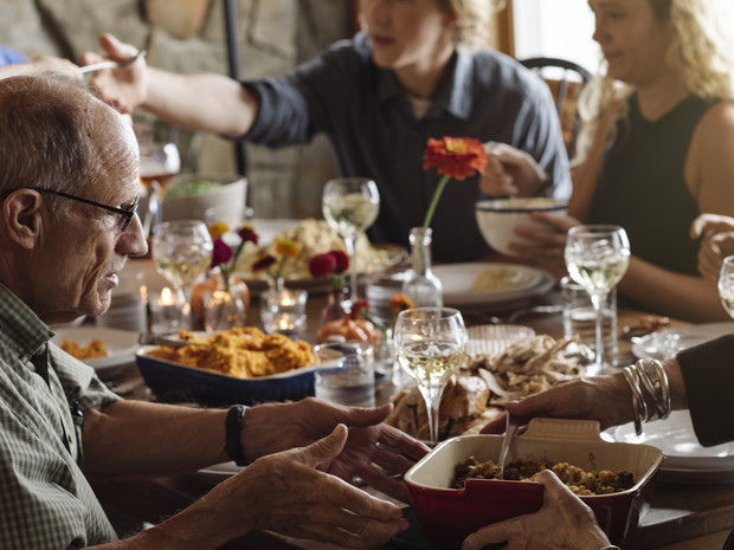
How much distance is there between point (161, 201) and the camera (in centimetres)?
306

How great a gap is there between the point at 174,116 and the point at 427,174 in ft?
2.88

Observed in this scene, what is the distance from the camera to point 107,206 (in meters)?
1.30

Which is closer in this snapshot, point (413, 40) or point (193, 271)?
point (193, 271)

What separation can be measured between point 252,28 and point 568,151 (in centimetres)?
230

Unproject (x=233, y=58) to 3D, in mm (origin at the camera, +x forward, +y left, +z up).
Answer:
(5308, 699, 1139)

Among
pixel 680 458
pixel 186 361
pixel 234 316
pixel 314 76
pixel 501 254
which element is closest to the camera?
pixel 680 458

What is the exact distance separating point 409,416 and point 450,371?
4.9 inches

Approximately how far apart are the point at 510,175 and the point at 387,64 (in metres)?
0.63

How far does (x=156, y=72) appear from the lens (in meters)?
2.98

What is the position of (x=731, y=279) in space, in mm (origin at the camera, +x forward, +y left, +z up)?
(1677, -618, -8)

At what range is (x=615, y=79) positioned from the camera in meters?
2.68

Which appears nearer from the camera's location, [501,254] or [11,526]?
[11,526]

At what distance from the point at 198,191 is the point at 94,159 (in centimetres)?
196

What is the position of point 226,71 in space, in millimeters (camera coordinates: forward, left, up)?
(5566, 772, 1122)

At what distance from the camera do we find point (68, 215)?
1265mm

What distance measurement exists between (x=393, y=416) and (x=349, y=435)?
0.49 ft

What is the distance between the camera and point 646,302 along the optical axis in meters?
2.35

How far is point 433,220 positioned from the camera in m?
3.35

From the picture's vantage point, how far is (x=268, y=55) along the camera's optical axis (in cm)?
576

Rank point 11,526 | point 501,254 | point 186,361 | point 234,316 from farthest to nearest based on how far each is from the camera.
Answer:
1. point 501,254
2. point 234,316
3. point 186,361
4. point 11,526

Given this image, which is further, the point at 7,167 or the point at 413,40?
the point at 413,40

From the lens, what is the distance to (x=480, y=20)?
3.24 m
